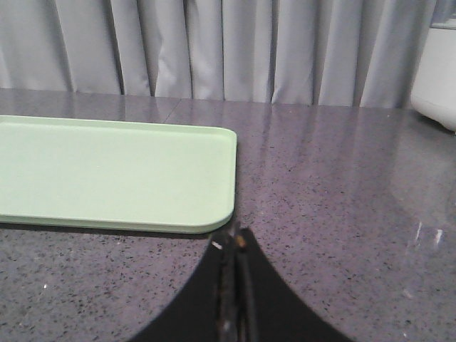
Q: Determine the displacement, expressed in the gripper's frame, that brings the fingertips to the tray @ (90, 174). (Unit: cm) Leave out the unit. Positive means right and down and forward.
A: [-15.0, 7.4, 25.3]
